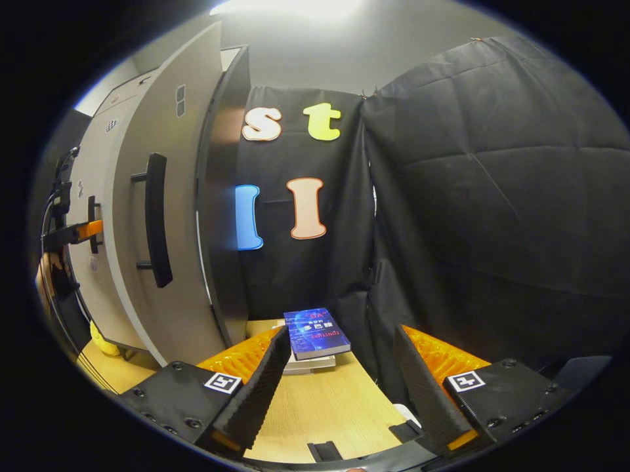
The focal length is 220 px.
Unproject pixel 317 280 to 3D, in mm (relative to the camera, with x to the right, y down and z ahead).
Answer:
(9, 255, 1050)

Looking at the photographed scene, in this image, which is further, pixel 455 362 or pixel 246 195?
pixel 246 195

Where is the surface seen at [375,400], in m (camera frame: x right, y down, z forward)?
(0.136, 0.485, 0.372)

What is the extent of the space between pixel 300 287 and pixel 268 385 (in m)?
0.968

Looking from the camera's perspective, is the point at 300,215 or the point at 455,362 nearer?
the point at 455,362

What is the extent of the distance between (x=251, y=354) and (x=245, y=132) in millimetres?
1084

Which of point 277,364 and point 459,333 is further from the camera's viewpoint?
point 459,333

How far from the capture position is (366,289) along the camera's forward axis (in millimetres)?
1057

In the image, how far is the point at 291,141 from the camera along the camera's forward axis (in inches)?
38.09

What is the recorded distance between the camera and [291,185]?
983mm

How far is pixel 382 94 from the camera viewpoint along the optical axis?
0.856m

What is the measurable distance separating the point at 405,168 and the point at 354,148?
399 mm

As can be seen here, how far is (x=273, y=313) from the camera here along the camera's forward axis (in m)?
0.997

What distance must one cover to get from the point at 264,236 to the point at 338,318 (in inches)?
23.92

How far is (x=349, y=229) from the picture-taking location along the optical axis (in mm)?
1064

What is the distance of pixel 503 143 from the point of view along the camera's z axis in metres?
0.357

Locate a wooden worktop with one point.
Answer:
(321, 406)

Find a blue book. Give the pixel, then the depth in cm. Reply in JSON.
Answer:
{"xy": [315, 333], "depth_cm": 60.0}

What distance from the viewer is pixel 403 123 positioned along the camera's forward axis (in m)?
0.746
